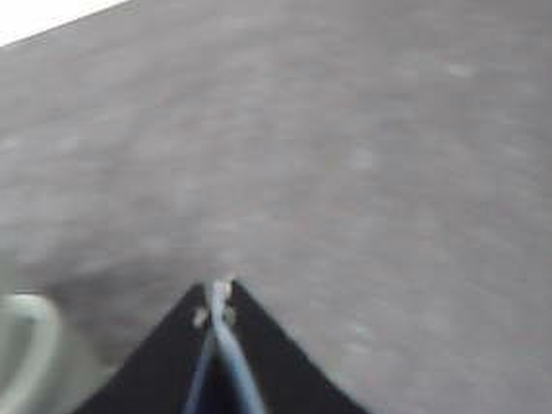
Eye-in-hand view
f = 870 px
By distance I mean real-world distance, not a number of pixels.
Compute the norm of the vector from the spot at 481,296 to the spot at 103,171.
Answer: 32.7 cm
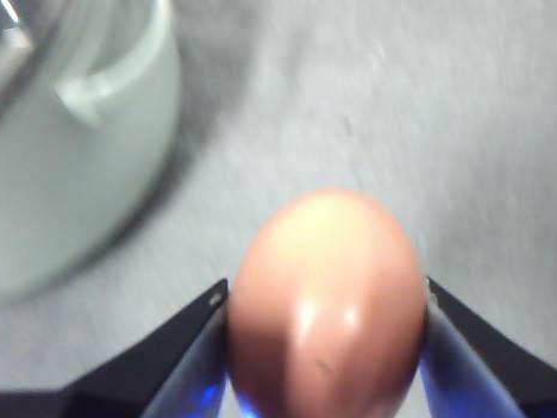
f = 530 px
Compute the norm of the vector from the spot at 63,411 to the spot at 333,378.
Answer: 4.8 cm
